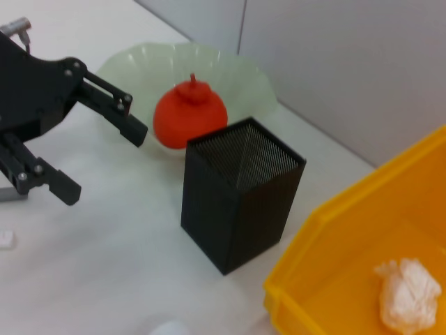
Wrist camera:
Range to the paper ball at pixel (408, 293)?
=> Maybe 34.8 cm.
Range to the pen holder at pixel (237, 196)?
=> Maybe 30.7 cm.
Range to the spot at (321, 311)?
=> Maybe 36.5 cm.
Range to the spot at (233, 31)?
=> Maybe 61.5 cm.
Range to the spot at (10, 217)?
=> Maybe 40.2 cm.
